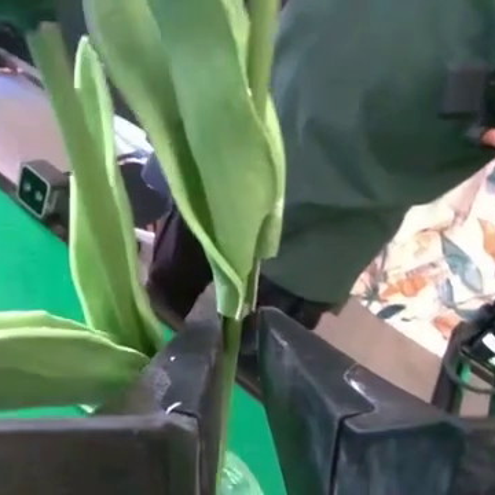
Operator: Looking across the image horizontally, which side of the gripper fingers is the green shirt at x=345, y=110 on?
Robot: right
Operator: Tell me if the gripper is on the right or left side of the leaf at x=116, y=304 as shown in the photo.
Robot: right
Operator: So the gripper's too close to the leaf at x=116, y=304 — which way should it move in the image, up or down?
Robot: down
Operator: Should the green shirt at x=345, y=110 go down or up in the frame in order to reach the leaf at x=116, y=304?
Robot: down
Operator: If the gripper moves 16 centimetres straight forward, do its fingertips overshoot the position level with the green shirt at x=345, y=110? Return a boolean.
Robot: false
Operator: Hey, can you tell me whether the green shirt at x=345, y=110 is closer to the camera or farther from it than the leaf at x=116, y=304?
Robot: farther
